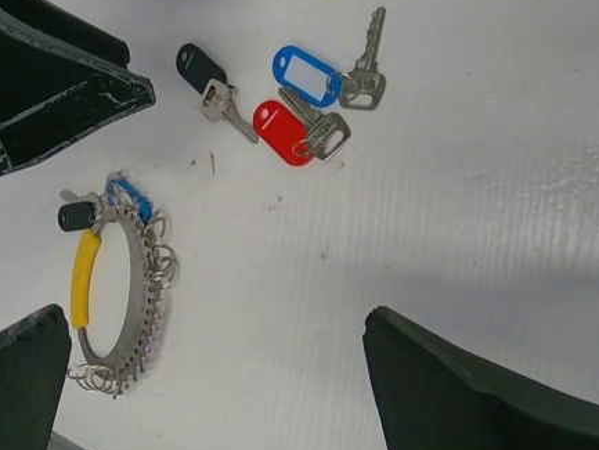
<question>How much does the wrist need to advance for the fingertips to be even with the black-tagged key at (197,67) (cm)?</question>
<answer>23.4 cm</answer>
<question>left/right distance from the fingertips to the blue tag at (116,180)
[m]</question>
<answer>Left 0.077 m</answer>
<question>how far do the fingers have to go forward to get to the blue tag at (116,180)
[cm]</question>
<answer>21.1 cm</answer>
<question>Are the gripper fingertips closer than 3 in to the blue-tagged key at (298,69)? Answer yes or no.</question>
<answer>No</answer>
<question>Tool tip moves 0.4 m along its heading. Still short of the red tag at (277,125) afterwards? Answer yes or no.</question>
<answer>No</answer>
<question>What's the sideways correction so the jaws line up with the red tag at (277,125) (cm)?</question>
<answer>Right 3.3 cm</answer>
